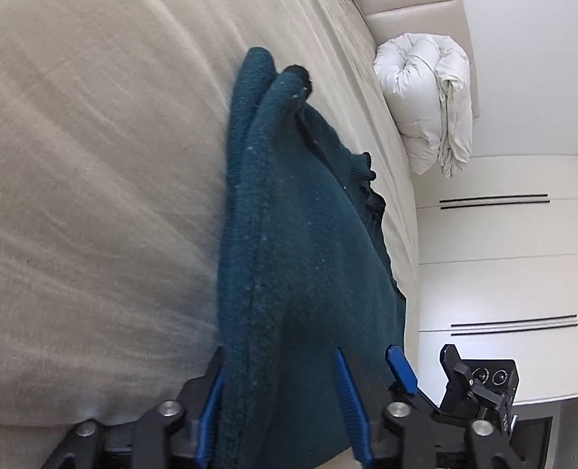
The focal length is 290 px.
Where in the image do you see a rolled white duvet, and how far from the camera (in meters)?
[431,95], 1.047 meters

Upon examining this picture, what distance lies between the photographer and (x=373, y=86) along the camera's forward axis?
901 millimetres

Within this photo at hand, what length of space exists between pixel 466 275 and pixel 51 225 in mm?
2143

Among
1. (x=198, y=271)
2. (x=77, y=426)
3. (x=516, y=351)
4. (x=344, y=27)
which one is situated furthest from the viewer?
(x=516, y=351)

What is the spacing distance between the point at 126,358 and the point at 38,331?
0.033 meters

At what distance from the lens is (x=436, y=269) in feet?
6.207

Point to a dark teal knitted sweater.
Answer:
[307,281]

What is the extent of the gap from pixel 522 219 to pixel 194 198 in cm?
241.3

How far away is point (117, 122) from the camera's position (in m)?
0.084

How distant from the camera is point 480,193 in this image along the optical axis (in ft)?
6.580

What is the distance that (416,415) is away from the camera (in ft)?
0.211

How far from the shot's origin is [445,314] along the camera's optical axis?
1.689 m

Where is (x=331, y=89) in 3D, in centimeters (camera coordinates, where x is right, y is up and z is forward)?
(5.7, 19.6, 35.7)

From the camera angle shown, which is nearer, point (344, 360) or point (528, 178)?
point (344, 360)

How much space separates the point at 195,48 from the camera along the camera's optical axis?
0.124m

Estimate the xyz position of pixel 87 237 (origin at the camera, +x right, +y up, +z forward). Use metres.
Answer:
(-0.060, 0.001, 0.073)

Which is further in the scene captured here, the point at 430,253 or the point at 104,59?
the point at 430,253

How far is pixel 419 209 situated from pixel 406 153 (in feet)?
3.313

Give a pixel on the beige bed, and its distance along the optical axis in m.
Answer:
(43, 185), 0.060 m

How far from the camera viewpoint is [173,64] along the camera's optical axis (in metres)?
0.111
